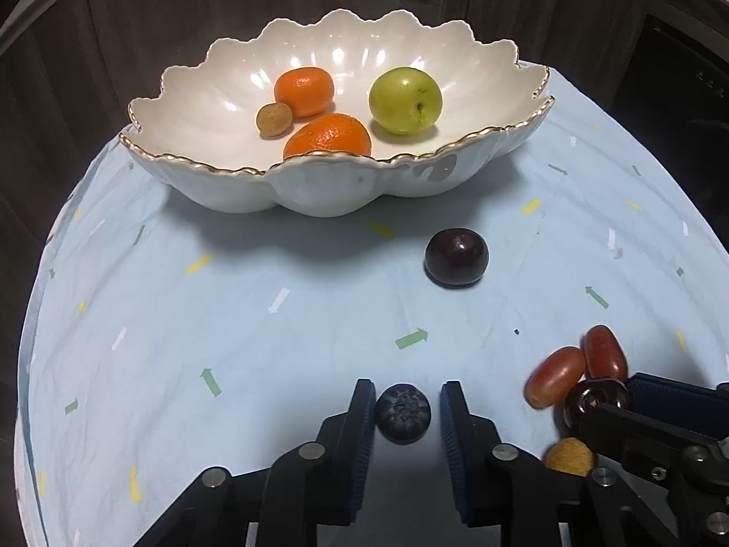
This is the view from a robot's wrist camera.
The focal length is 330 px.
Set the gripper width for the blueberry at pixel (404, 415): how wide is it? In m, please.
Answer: Approximately 0.021m.
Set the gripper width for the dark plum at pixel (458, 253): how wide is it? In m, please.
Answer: Approximately 0.029m.
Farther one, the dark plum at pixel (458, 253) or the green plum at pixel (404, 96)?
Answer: The green plum, by depth.
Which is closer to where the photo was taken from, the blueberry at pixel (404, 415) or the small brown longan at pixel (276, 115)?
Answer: Pretty sure it's the blueberry.
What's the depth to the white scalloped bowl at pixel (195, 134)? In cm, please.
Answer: The depth is 17.9cm.
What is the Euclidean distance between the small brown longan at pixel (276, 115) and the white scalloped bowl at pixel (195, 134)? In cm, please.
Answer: Best guess: 6.5cm.
